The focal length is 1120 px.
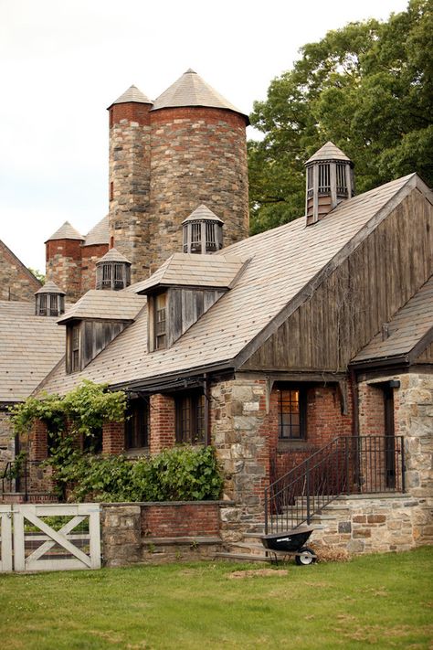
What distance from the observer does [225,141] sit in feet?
132

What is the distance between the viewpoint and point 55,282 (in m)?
49.7

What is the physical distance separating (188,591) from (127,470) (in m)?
8.81

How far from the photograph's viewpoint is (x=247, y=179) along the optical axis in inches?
1622

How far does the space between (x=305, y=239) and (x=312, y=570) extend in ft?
31.6

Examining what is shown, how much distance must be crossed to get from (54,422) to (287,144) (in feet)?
66.5

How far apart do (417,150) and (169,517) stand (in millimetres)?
16699

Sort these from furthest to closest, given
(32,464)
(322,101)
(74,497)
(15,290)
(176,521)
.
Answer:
(15,290), (322,101), (32,464), (74,497), (176,521)

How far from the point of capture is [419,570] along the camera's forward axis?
17.1m

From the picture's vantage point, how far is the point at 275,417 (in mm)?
22250

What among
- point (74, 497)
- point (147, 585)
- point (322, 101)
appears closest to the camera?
point (147, 585)

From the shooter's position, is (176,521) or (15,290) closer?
(176,521)

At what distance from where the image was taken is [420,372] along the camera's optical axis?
68.1 feet

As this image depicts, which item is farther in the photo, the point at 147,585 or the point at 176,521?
the point at 176,521

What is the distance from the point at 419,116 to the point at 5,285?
67.4ft

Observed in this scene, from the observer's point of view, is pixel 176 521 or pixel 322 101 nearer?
pixel 176 521

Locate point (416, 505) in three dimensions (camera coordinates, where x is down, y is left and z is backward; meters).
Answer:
(3.28, -3.63, -20.41)

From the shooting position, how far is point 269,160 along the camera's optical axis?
4703 centimetres

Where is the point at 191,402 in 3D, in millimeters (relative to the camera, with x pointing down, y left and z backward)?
(1668, 540, -24078)

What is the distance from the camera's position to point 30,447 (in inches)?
1272

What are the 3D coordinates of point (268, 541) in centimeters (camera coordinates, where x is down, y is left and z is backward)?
(351, -84, -1817)

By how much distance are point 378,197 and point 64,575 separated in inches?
434

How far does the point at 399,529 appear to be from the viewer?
20.1m
